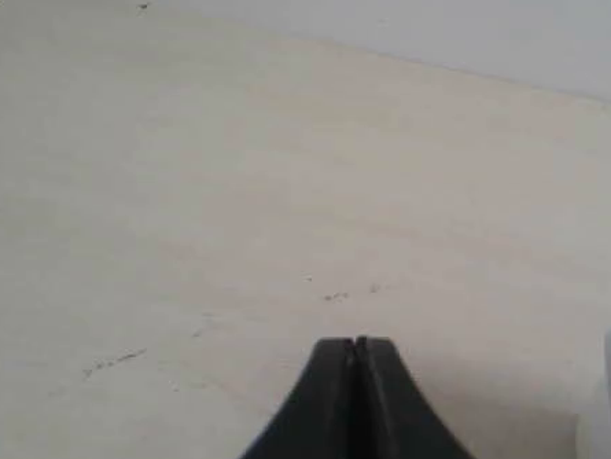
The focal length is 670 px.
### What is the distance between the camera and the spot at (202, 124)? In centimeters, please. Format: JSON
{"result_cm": 51.6}

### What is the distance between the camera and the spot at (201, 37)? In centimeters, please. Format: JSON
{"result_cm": 63.6}

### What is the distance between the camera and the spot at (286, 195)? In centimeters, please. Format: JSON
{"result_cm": 45.7}

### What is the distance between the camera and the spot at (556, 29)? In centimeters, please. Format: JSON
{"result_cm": 61.2}

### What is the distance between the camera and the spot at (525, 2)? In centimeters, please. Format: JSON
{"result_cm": 60.1}

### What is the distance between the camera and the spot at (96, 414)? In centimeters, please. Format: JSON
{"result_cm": 31.1}

